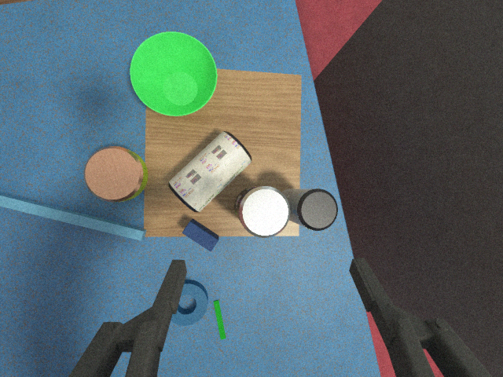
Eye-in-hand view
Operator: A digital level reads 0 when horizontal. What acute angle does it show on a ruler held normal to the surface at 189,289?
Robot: About 90 deg.
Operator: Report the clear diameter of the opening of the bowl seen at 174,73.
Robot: About 12 cm.
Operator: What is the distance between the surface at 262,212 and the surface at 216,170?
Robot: About 10 cm.
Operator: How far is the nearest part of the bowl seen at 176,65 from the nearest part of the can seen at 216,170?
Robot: About 5 cm.
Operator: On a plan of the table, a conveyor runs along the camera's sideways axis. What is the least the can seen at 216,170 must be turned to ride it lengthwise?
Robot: About 44 deg.
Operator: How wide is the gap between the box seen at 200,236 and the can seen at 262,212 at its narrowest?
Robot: About 4 cm.
